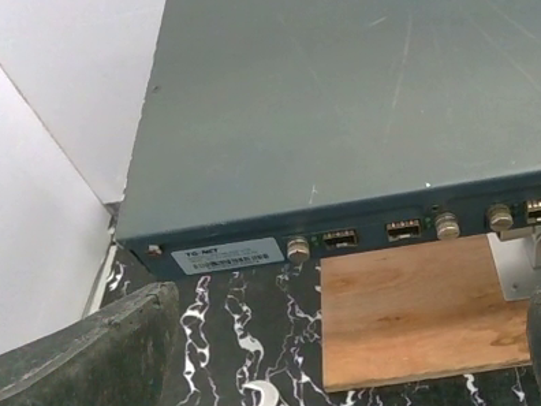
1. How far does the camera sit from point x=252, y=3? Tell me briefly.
Around 36.1cm.
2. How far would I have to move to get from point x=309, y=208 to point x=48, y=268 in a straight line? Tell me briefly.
Looks like 50.8cm.
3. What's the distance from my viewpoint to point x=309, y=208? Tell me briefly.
Maybe 25.3cm.
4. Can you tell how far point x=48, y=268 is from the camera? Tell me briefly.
Looks like 68.6cm.
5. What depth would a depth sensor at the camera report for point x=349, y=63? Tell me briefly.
Close to 30.3cm.
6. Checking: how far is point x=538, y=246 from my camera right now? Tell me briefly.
Roughly 49.1cm from the viewpoint.
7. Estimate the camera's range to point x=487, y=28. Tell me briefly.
Roughly 29.1cm from the viewpoint.
